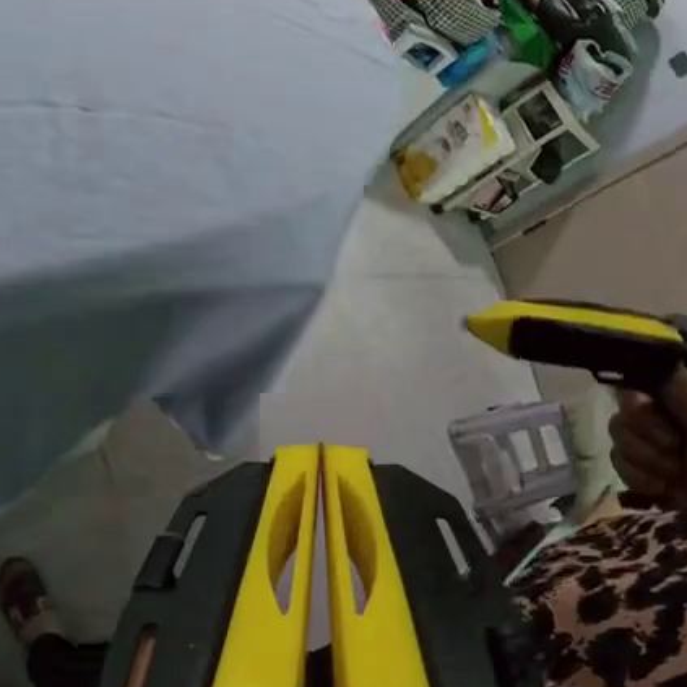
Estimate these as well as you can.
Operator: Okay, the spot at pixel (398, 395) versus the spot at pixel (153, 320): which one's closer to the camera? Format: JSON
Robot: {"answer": "spot at pixel (153, 320)"}
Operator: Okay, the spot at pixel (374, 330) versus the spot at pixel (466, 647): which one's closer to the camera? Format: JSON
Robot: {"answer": "spot at pixel (466, 647)"}
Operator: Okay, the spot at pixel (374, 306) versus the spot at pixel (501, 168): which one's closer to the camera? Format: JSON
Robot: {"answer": "spot at pixel (374, 306)"}
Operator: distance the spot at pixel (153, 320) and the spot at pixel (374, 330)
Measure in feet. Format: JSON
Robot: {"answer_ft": 4.2}
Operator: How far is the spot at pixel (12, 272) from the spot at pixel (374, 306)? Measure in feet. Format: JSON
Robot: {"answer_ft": 4.7}
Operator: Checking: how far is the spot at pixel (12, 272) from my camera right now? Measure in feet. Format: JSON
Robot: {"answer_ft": 0.6}
